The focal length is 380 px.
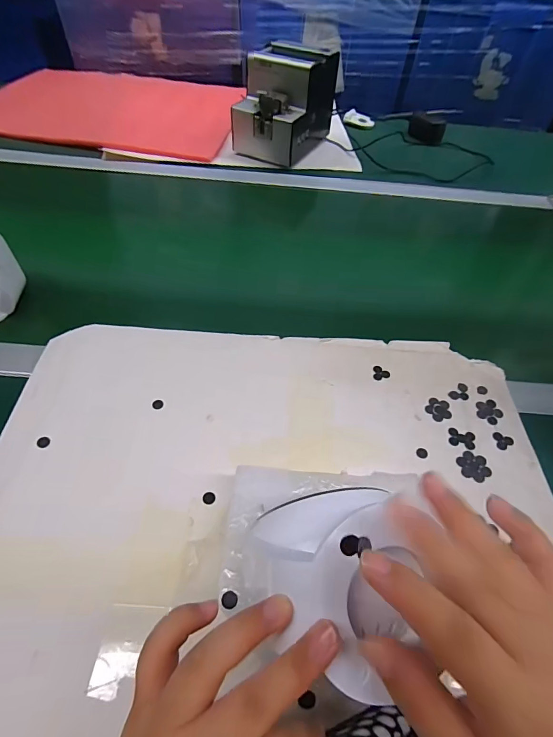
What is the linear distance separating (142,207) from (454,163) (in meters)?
0.809

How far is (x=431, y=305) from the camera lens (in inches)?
42.55

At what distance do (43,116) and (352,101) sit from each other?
733mm

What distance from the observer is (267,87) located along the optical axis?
0.678 meters

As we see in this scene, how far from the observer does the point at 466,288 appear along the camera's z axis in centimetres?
100.9

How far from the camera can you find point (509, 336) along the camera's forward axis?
0.927m

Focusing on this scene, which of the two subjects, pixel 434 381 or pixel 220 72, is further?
pixel 220 72

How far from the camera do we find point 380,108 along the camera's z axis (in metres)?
0.984

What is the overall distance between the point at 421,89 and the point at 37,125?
0.908 metres

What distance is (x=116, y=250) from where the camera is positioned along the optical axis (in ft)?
3.622

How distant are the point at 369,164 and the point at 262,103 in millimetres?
225

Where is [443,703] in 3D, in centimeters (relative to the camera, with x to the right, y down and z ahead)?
(6.4, 12.7, 14.5)

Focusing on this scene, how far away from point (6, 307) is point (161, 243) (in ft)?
2.527

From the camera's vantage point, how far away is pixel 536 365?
2.911ft

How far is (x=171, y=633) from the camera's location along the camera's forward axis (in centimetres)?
17.8

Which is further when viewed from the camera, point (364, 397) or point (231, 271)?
point (231, 271)

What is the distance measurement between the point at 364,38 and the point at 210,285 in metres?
0.727

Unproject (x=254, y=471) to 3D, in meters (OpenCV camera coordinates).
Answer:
(-0.017, 0.082, 0.300)

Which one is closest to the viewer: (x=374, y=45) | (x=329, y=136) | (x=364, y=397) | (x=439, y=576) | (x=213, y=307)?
(x=439, y=576)

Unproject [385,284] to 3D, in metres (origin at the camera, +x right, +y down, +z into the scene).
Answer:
(0.331, -0.256, 1.154)

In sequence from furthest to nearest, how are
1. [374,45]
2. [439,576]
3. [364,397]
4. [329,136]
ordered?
[374,45] > [329,136] > [364,397] > [439,576]

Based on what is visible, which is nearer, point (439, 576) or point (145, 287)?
point (439, 576)

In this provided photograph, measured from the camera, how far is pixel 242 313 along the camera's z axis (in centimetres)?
122.2
